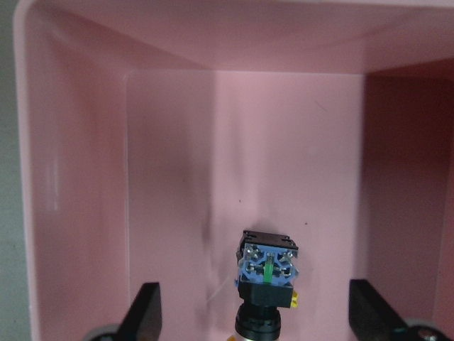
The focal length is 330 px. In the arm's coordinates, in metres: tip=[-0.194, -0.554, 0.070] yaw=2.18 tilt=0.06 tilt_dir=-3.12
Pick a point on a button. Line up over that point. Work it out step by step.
Button: at (267, 280)
Spot straight below the gripper: (246, 265)
Gap right in the picture ≈ 0.012 m
Gap up in the picture ≈ -0.009 m
Picture right, in the arm's axes = (cos(yaw), sin(yaw)) = (cos(2.18), sin(2.18)) = (-0.572, 0.820)
Picture up, in the arm's axes = (-sin(yaw), cos(yaw)) = (-0.820, -0.572)
Move = gap right × picture right + gap up × picture up = 0.012 × (-0.572, 0.820) + (-0.009) × (-0.820, -0.572) = (0.001, 0.015) m
Goal = tip + move = (-0.194, -0.554) + (0.001, 0.015) = (-0.193, -0.539) m
Length of the move = √(0.001² + 0.015²) = 0.015 m
Already lined up (within 0.02 m)? 0.015 < 0.02, so yes
